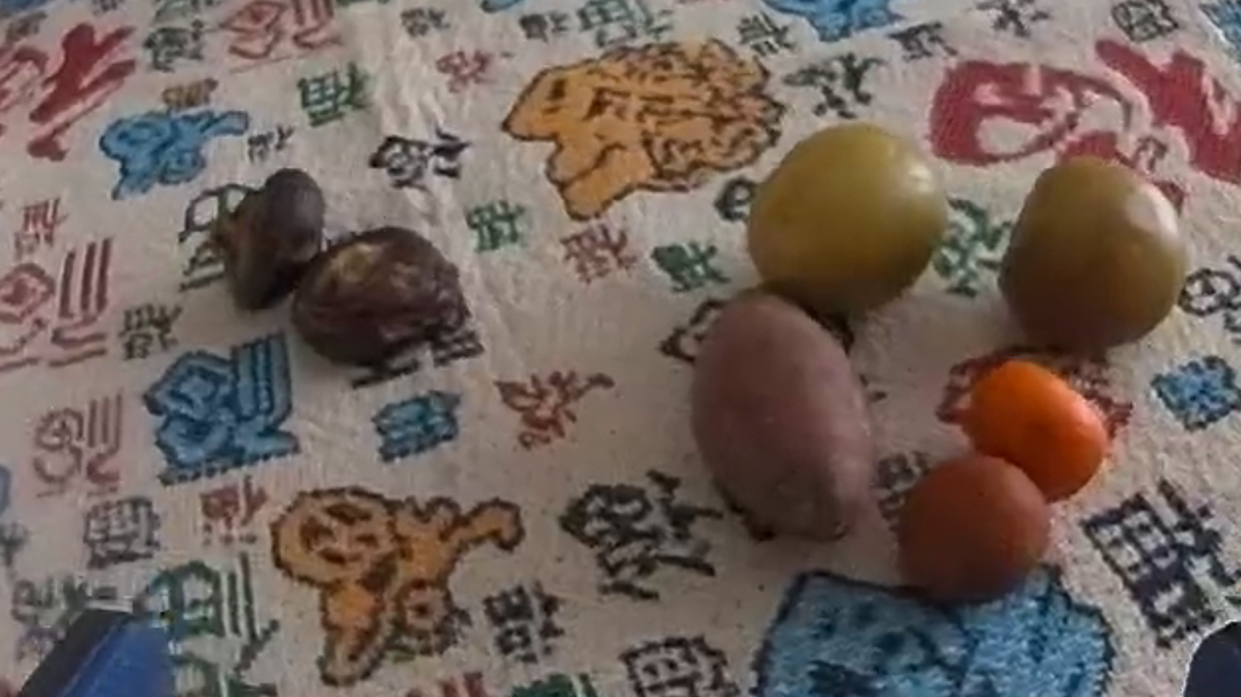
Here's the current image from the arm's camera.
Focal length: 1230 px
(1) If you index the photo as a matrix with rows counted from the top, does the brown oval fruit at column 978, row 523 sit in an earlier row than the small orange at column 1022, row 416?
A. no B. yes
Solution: A.
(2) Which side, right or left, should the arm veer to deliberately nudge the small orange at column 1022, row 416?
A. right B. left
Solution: A.
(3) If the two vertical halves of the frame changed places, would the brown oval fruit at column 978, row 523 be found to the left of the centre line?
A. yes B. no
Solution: A.
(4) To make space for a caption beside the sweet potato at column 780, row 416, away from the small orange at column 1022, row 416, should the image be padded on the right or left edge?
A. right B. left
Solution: B.
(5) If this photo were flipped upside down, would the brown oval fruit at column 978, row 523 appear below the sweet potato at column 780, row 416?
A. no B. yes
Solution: A.
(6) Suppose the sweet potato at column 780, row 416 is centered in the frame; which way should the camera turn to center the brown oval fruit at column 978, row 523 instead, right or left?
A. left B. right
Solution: B.
